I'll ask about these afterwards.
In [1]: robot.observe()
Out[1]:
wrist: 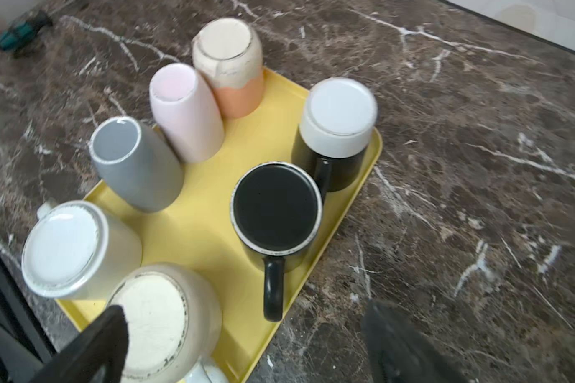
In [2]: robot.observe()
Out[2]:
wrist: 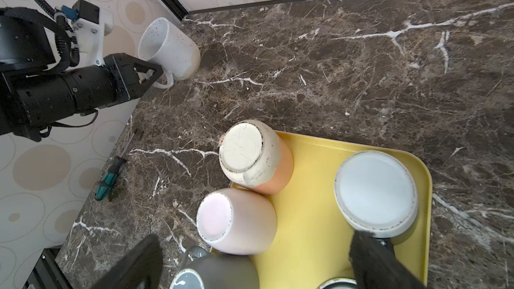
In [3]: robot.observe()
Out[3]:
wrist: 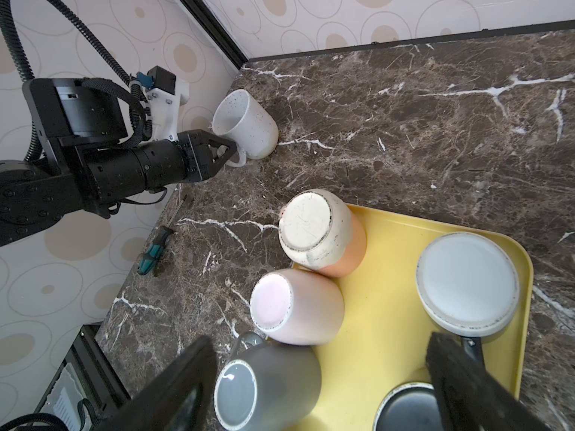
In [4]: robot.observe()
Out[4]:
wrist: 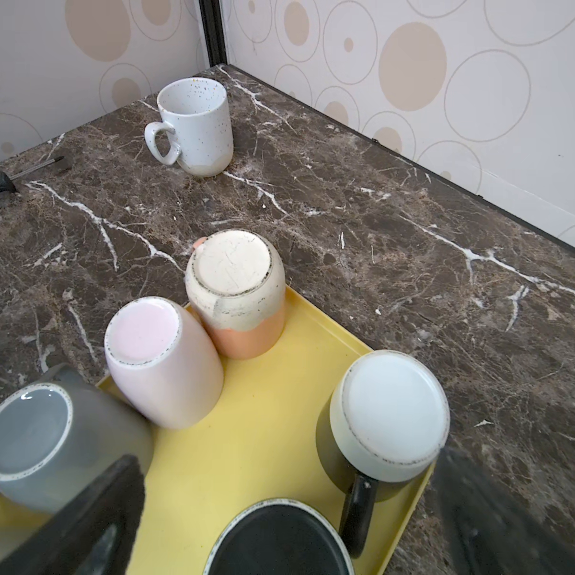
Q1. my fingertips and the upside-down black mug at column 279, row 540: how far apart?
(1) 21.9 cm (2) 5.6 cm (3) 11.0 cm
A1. (3)

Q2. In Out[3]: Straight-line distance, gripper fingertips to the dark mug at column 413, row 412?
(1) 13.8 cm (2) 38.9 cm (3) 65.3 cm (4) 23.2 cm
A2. (1)

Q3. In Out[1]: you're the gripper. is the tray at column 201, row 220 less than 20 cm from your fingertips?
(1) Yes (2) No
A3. (2)

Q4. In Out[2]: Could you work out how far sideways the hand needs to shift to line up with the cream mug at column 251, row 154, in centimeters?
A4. left 0.5 cm

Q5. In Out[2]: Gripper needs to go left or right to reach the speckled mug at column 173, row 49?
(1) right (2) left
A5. (2)

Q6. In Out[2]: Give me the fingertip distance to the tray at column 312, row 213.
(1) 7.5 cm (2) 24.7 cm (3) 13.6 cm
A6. (2)

